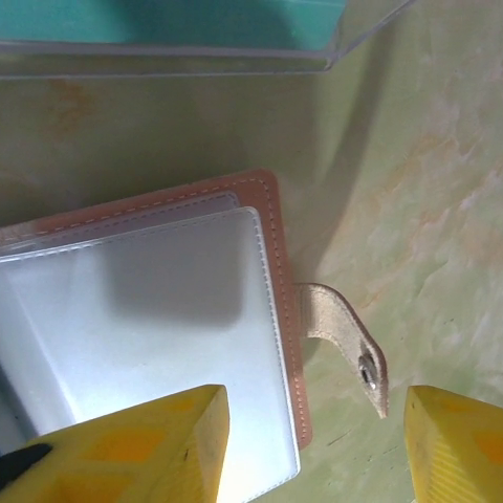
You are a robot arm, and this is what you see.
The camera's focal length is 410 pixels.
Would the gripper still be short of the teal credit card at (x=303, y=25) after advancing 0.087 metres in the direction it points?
No

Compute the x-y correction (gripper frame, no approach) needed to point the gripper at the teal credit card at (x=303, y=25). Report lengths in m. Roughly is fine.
0.00 metres to the left, then 0.07 metres up

